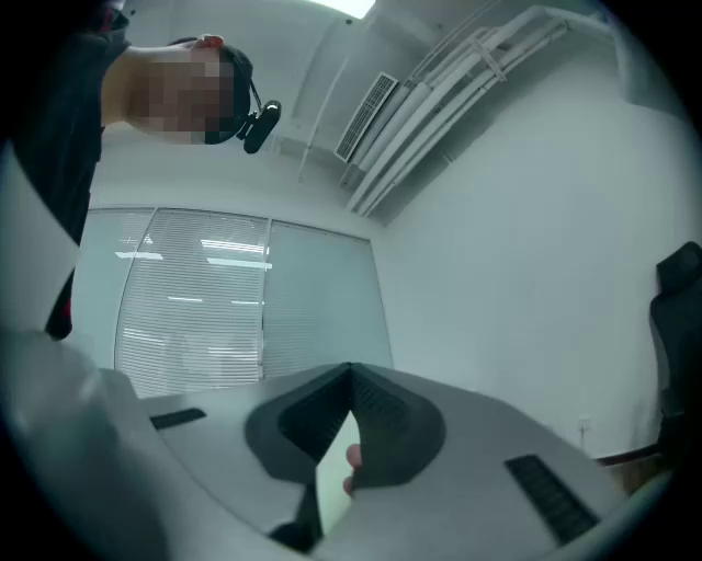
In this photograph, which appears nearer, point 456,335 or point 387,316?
point 456,335

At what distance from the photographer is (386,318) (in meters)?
1.545

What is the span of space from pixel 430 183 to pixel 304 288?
1627mm

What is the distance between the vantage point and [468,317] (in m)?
1.088

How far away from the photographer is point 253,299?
1.057 meters

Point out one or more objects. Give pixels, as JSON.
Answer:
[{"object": "sheet", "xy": [328, 478]}]

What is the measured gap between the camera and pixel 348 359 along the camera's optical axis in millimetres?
1215

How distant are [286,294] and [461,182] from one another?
175.7 centimetres

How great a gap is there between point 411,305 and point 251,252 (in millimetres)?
1527

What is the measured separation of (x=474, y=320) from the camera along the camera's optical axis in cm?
104.8

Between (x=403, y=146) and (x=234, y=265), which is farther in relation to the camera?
(x=403, y=146)

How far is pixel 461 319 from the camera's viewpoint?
1.143 m

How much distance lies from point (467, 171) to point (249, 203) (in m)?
1.991

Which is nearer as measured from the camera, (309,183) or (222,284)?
(222,284)

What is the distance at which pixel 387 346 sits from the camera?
143.6 cm

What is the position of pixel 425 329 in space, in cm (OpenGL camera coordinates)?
(67.6, -44.9, -142.9)

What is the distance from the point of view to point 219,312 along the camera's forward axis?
0.909 metres

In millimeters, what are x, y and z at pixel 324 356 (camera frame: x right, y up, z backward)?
(-204, -555, -1140)
